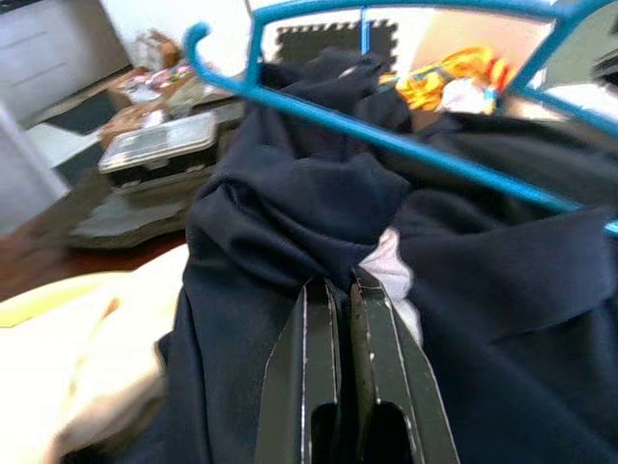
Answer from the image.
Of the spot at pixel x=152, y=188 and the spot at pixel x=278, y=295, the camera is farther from the spot at pixel x=152, y=188.
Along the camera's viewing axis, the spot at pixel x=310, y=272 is 9.6 cm out.
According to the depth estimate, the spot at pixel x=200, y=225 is 11.3 cm from the camera.
